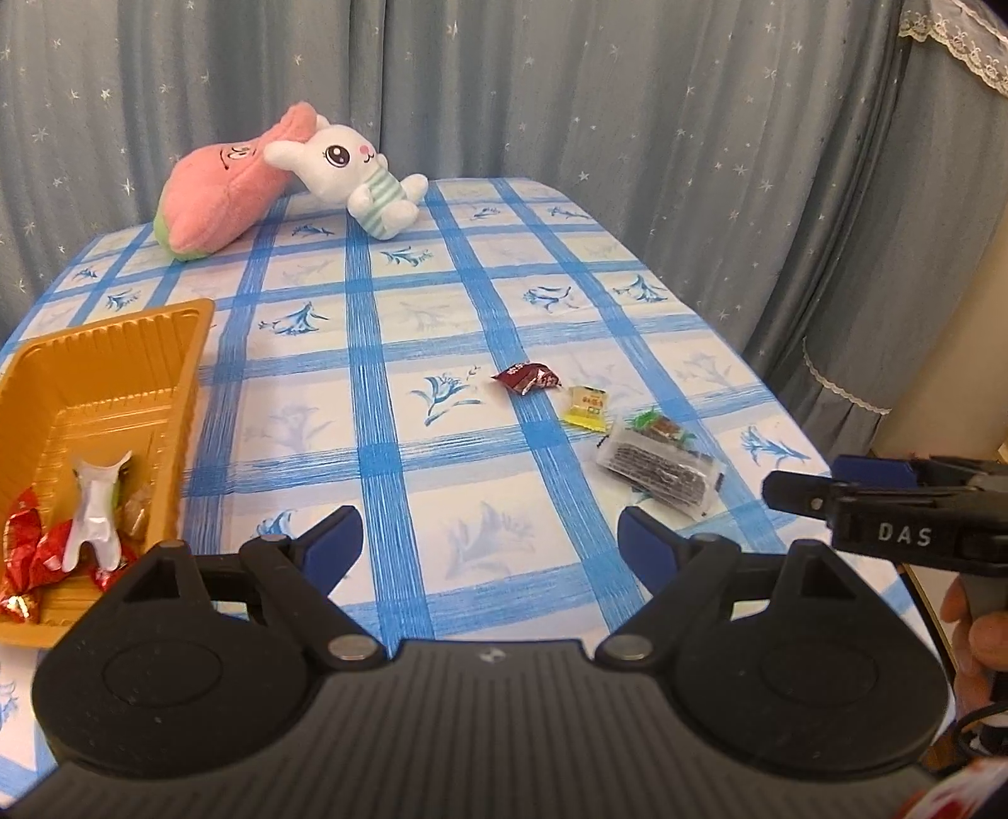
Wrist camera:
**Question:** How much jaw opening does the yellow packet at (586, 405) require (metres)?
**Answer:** About 0.029 meters

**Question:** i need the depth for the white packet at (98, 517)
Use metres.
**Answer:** About 0.201 meters

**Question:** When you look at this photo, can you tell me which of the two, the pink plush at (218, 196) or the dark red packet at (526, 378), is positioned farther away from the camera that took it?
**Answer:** The pink plush

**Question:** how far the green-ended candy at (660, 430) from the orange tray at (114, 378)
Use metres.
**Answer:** About 0.441 meters

